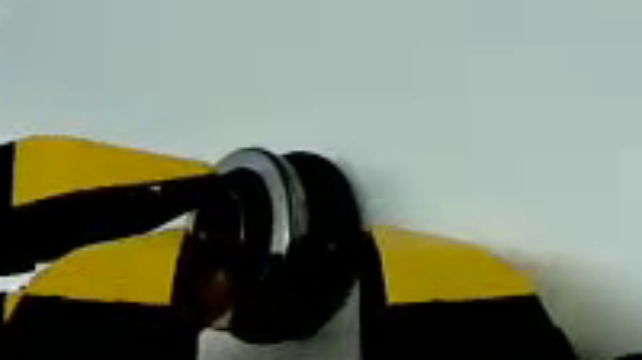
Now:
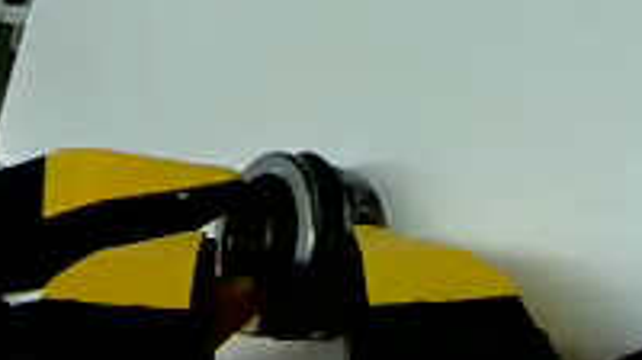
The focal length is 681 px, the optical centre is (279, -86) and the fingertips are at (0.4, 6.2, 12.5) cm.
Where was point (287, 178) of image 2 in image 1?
[262, 173]
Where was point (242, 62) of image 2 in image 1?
[210, 56]
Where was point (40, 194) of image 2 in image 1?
[9, 181]
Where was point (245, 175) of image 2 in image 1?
[219, 168]
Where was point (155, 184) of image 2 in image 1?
[128, 176]
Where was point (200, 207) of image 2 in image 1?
[173, 200]
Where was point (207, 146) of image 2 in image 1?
[173, 135]
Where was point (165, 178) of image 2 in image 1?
[137, 170]
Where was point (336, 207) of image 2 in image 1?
[314, 205]
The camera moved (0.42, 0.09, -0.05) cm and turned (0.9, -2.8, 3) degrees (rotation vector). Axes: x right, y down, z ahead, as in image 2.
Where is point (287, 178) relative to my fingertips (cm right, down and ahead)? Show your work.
In image 1: (262, 173)
Lens distortion: large, but it has little effect on this depth
With the camera's turn undone = (262, 173) rotated by (-0.9, 2.8, -3) degrees = (309, 185)
Shift in x = 309 - 287 = 22 px
Pixels from centre = 309 - 279 = 30 px
Depth = (focal length * move right - pixels from centre * move ahead) / shift = (681 * 0.42 - 30 * (-0.05)) / 22 = (286.02 - (-1.5)) / 22 = 287.52 / 22 = 13.1 cm
Right of the camera ≈ 0.2 cm
Down from the camera ≈ 5.4 cm
Offset = (right, down, depth) - fingertips = (0.2, 5.4, 13.1) - (0.4, 6.2, 12.5) = (-0.2, -0.8, 0.6) cm
Between the fingers? maybe
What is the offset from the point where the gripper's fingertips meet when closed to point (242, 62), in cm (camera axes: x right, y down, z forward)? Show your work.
In image 1: (210, 56)
Lens distortion: small
With the camera's turn undone = (210, 56) rotated by (-0.9, 2.8, -3) degrees = (251, 69)
Shift in x = 251 - 242 = 9 px, too small to triangulate
Depth by eye ≈ 21.8 cm
Right of the camera = (x - centre x) * depth / focal length = (242 - 279) * 21.8 / 681 = -1.2 cm
Down from the camera = (y - centre y) * depth / focal length = (62 - (-86)) * 21.8 / 681 = 4.7 cm
Offset = (right, down, depth) - fingertips = (-1.2, 4.7, 21.8) - (0.4, 6.2, 12.5) = (-1.6, -1.5, 9.3) cm
Between the fingers? no
